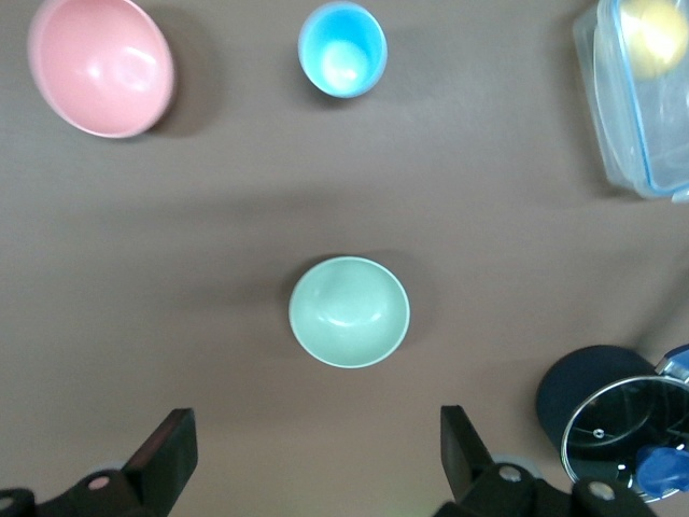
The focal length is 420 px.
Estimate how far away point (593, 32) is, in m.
0.398
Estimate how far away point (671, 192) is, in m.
0.416
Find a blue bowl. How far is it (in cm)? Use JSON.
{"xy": [342, 47], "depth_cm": 43.4}
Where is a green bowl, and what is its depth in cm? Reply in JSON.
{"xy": [348, 304], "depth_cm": 51.9}
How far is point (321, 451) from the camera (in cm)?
58.4
